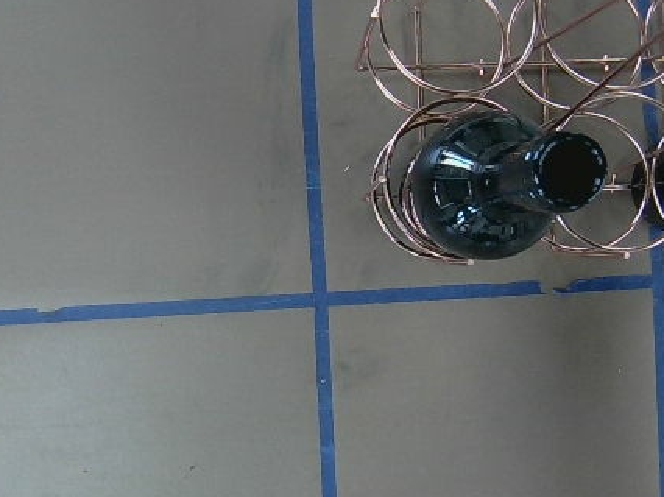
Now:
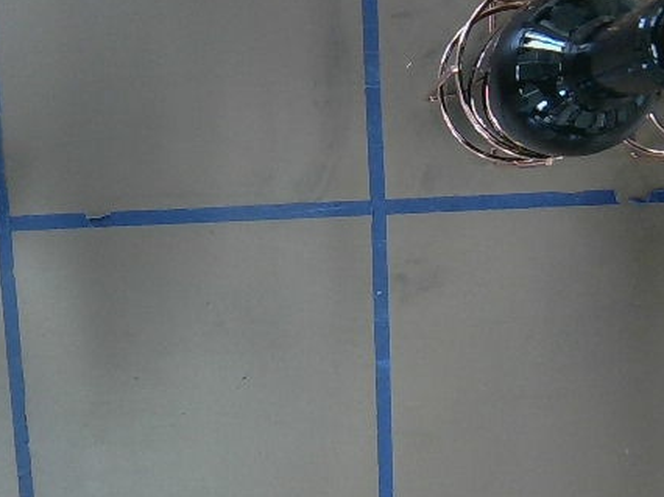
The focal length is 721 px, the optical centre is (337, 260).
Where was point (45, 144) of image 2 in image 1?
[1, 243]
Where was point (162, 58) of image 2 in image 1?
[116, 162]
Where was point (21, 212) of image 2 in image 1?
out of view
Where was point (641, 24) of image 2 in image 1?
[527, 157]
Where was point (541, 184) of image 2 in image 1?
[472, 277]
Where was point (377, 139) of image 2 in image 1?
[319, 236]
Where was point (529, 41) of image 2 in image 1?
[444, 158]
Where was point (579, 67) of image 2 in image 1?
[486, 185]
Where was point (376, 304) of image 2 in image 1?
[320, 392]
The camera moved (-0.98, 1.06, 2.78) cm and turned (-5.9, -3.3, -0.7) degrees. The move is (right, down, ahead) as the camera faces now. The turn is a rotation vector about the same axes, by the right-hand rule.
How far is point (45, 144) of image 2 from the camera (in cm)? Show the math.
Match in image 1: (1, 243)
Lens distortion: small
With the camera's turn undone = (1, 243) rotated by (5.9, 3.3, 0.7) degrees = (49, 166)
Shift in y = 166 - 144 = 22 px
Pixels from centre = 166 - 260 = -94 px
Depth = (focal length * move down - pixels from centre * move ahead) / shift = (721 * 1.06 - (-94) * 2.78) / 22 = (764.26 - (-261.32)) / 22 = 1025.58 / 22 = 46.6 cm
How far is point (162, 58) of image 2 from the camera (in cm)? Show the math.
Match in image 1: (116, 162)
Lens distortion: small
With the camera's turn undone = (116, 162) rotated by (5.9, 3.3, 0.7) degrees = (159, 85)
Shift in y = 85 - 58 = 27 px
Pixels from centre = 85 - 260 = -175 px
Depth = (focal length * move down - pixels from centre * move ahead) / shift = (721 * 1.06 - (-175) * 2.78) / 27 = (764.26 - (-486.5)) / 27 = 1250.76 / 27 = 46.3 cm
